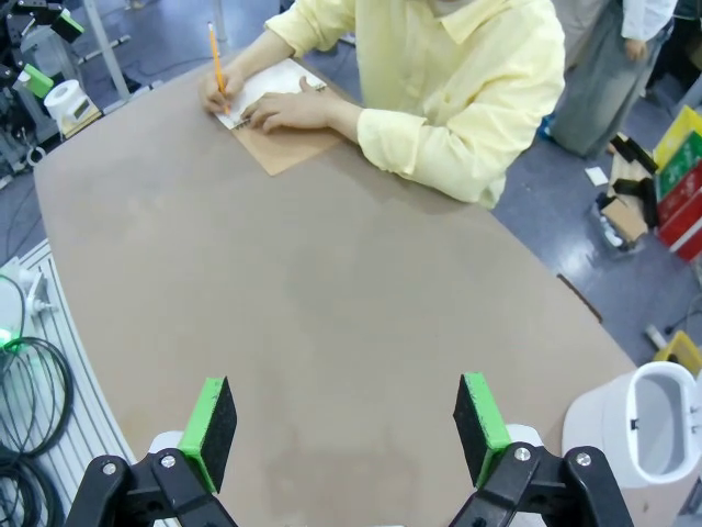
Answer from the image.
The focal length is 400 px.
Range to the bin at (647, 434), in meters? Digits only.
0.380
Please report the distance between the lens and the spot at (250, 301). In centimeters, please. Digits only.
49.7
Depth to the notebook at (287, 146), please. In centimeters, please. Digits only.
62.7
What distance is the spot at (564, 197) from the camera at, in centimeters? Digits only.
183.2
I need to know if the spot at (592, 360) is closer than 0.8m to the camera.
Yep.
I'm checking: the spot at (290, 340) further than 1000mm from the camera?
Nope.
